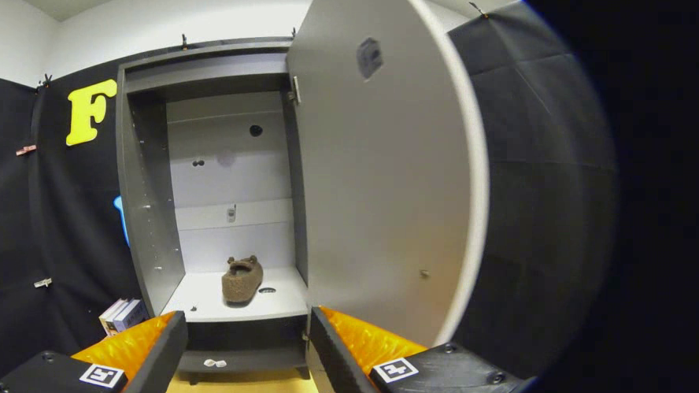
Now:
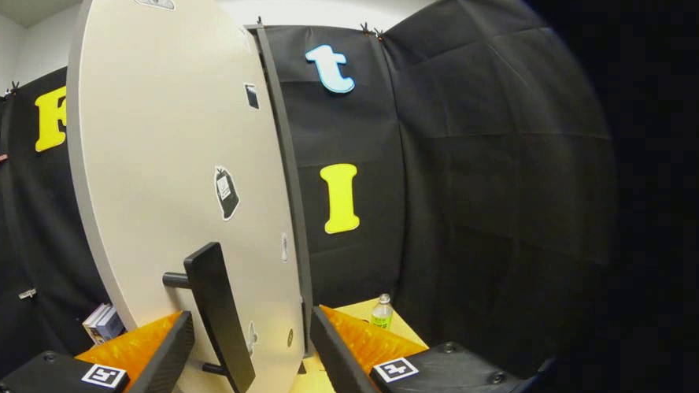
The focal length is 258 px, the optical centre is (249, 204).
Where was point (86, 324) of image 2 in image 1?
[103, 317]
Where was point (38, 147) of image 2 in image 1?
[68, 141]
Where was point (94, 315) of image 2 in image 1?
[112, 309]
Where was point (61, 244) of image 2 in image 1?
[84, 237]
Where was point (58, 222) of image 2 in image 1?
[84, 216]
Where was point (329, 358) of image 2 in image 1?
on the gripper
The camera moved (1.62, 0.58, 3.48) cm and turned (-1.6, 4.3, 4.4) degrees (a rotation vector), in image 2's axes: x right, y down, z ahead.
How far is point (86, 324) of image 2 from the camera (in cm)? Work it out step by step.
Same point in image 1: (103, 317)
Lens distortion: too large to triangulate
Depth ≈ 53.1 cm
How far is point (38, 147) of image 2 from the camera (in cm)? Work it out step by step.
Same point in image 1: (68, 141)
Lens distortion: too large to triangulate
Depth ≈ 73.0 cm
